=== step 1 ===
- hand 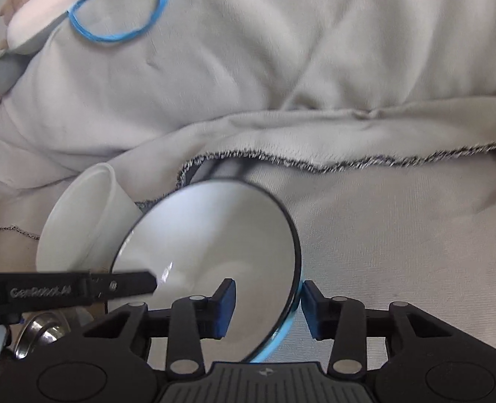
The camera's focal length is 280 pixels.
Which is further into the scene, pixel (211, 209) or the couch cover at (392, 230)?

the couch cover at (392, 230)

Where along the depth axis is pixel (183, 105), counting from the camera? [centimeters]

34.5 centimetres

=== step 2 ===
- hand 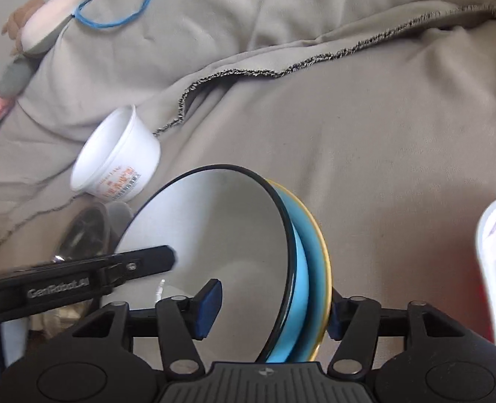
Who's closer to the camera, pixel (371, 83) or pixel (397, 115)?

pixel (397, 115)

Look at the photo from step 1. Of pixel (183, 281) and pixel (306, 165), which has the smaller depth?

pixel (183, 281)

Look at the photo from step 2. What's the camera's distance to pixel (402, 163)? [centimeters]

19.2 centimetres

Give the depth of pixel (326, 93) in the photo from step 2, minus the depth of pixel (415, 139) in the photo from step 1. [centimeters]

3.9 centimetres

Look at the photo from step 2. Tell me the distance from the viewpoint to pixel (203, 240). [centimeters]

16.2 centimetres

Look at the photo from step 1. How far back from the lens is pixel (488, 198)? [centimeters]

17.1 centimetres

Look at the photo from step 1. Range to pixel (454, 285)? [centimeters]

14.8 centimetres

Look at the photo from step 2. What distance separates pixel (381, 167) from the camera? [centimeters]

19.9 centimetres

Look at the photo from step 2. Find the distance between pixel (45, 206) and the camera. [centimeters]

60.9 centimetres

